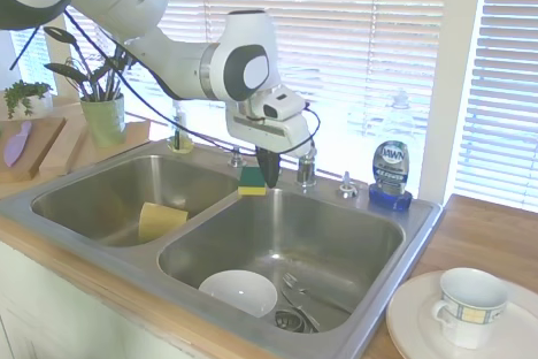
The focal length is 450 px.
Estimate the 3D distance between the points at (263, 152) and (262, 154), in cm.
0.8
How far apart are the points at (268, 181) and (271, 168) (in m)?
0.036
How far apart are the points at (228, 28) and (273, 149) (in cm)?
23.1
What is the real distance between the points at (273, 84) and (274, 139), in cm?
10.0
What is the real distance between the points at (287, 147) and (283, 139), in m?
0.016
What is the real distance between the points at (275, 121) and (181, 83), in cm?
17.3
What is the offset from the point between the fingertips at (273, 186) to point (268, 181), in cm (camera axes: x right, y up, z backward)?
-1.0, 1.2, 1.8
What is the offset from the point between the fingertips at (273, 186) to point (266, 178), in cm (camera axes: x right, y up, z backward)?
-1.4, 1.6, 1.5
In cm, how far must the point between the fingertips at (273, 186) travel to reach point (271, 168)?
5.7
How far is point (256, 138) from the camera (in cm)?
85.9
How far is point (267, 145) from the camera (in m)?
0.844
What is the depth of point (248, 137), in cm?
87.7
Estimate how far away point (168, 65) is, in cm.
72.0
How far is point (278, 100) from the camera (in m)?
0.779
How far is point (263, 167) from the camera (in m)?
0.897
